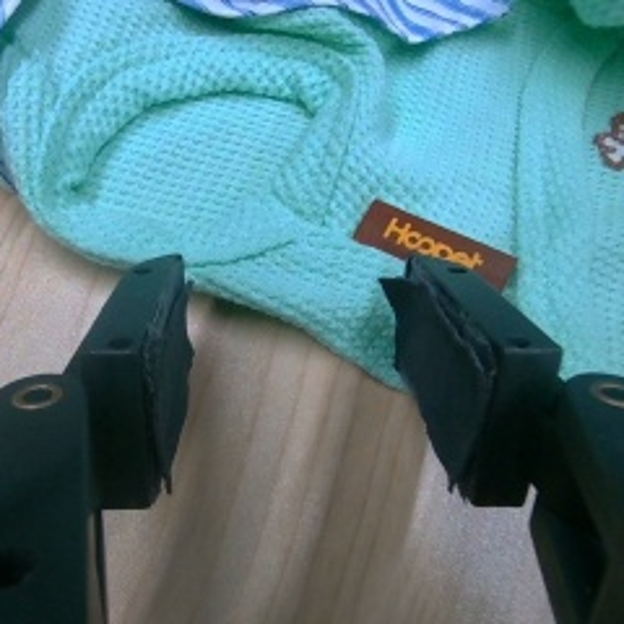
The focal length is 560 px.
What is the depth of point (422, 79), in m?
0.14
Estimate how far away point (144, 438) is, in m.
0.07
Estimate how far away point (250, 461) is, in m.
0.10
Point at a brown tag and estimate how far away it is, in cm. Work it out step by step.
Pixel: (393, 230)
Opposite edges: (364, 219), (509, 276)
Size in pixels = √((509 − 364)² + (276 − 219)²) = 156 px
Physical size ≈ 2.9 cm
Depth = focal length × physical size / size in pixels = 560 × 2.9 / 156 = 10.4 cm
